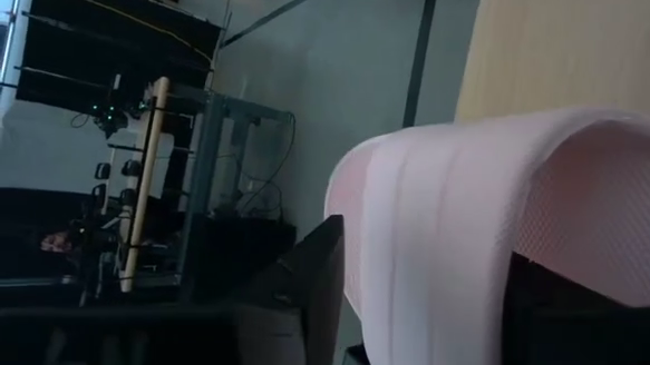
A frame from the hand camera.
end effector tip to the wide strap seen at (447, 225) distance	3cm.
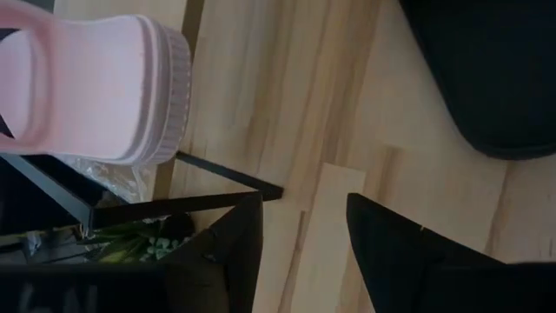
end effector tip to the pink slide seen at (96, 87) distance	13cm.
